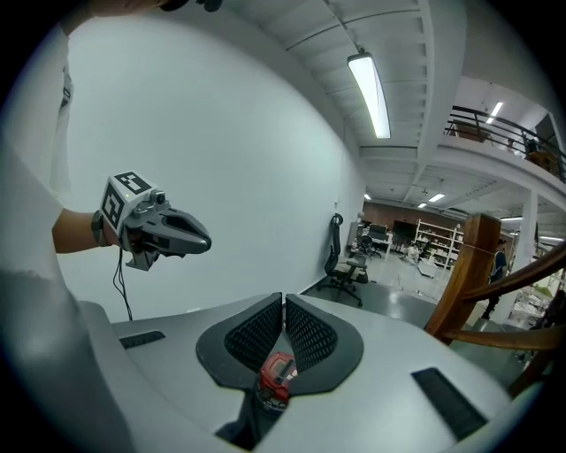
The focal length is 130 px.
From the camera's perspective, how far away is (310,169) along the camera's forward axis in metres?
1.201

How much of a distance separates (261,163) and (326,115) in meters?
1.125

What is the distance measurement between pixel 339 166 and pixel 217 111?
1577 millimetres

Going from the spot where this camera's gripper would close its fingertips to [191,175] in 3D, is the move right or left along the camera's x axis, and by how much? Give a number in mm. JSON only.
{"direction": "left", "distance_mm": 438}

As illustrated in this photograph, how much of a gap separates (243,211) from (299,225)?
61.4cm

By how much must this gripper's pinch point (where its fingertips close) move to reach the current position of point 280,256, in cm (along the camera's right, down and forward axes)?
(-1.7, 20.2, 106.7)

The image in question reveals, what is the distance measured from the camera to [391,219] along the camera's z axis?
465.8 cm

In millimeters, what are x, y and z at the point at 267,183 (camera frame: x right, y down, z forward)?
(-109, -304, 887)

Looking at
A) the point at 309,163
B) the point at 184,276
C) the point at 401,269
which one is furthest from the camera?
the point at 401,269

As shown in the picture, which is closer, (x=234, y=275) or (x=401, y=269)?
(x=234, y=275)

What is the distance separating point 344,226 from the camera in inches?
90.03

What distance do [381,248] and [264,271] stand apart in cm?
584.8

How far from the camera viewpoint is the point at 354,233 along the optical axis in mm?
2570

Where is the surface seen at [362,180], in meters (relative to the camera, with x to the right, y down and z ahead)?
(1.756, -1.044, 2.629)

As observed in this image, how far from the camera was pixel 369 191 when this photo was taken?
15.242 feet

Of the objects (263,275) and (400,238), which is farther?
(400,238)

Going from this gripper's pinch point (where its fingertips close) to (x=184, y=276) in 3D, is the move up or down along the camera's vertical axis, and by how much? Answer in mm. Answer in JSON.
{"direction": "down", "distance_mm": 218}

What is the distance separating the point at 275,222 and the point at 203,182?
1.904 ft

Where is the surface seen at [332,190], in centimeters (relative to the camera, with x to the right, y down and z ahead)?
(64.2, -48.0, 163.3)

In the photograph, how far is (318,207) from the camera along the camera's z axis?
1.462 metres

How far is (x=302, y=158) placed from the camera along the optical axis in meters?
1.080

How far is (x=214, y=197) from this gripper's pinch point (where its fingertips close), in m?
0.695

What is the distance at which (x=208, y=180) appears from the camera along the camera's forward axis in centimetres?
61.2

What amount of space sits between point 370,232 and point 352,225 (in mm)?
2728

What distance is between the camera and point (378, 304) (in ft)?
5.182

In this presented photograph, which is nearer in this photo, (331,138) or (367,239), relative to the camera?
(331,138)

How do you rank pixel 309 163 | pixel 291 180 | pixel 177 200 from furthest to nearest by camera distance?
pixel 309 163 → pixel 291 180 → pixel 177 200
